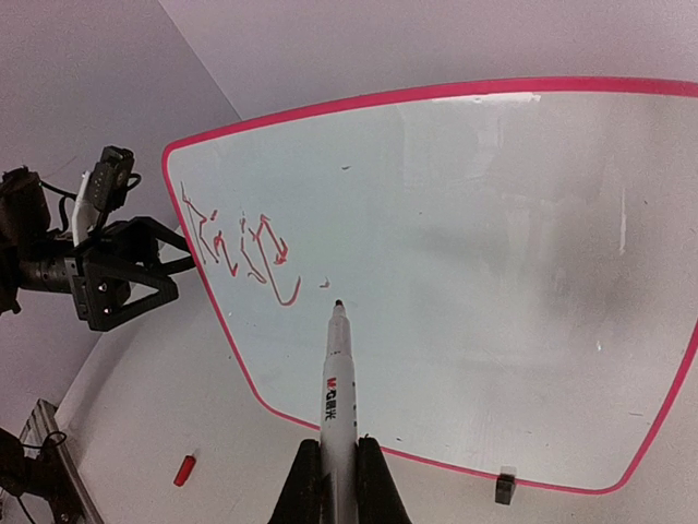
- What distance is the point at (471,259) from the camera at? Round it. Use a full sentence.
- The camera is separated from the point at (471,259) by 7 in.
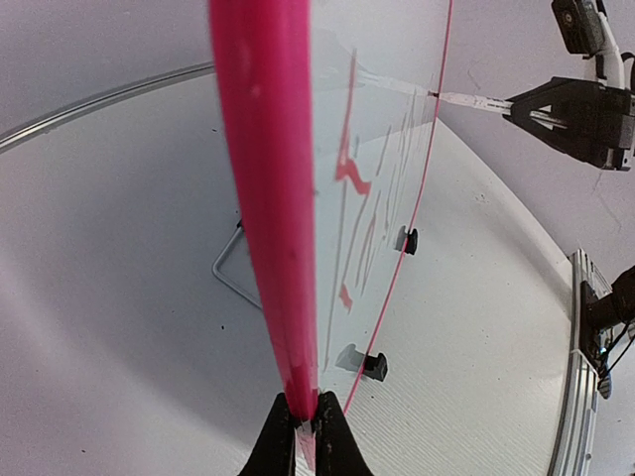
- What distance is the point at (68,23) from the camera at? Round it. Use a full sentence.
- The camera is separated from the point at (68,23) by 10 in.
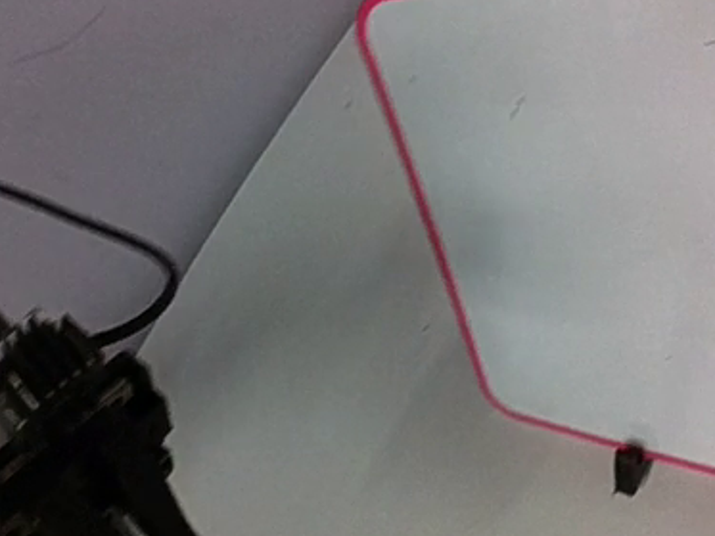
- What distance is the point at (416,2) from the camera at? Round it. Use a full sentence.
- The camera is separated from the point at (416,2) by 10 in.
